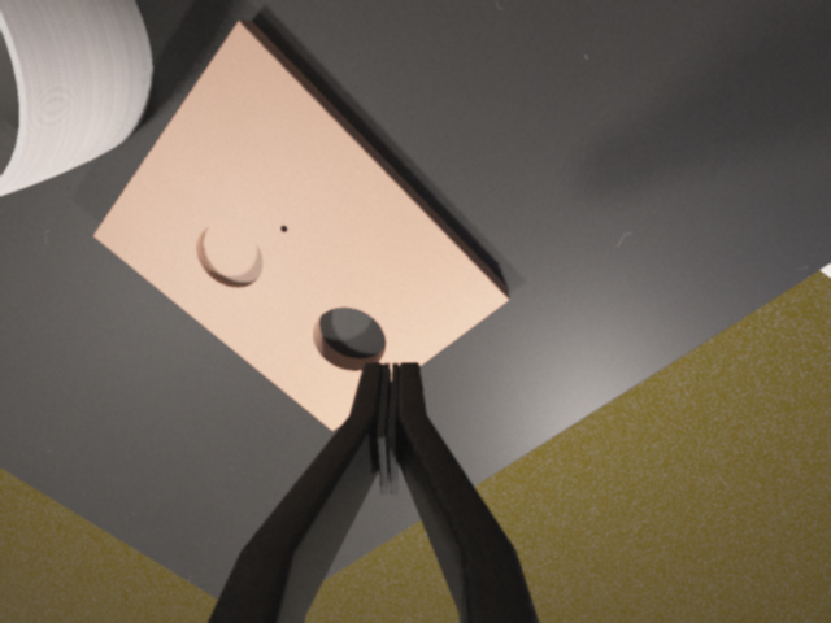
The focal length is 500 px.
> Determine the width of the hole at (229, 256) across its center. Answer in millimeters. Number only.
40
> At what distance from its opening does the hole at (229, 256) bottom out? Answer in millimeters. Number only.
5
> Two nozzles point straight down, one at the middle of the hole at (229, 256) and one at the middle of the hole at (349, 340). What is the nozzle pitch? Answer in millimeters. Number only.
85
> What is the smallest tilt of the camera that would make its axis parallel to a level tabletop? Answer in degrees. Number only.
60
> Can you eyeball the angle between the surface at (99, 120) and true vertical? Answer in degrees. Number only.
3
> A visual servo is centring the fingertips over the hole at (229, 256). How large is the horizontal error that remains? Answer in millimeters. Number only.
114
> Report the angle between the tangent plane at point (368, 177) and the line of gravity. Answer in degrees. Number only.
90
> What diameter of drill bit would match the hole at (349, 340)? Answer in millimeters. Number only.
46
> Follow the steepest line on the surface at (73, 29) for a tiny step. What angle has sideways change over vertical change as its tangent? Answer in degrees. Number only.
2
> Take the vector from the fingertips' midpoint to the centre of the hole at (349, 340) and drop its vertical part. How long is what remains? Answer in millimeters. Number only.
67
